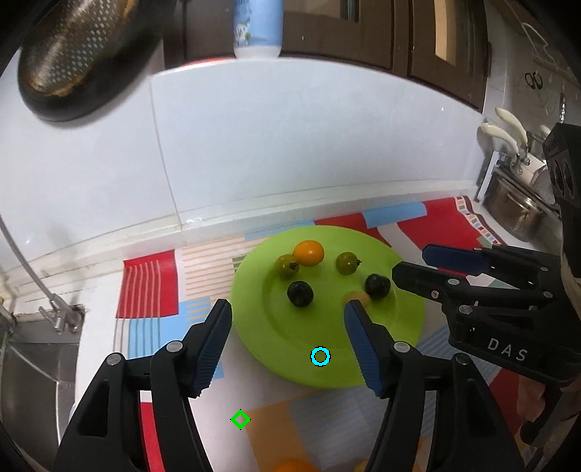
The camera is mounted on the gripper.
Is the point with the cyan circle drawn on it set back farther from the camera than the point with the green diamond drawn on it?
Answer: yes
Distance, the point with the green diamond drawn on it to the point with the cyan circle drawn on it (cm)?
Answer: 9.5
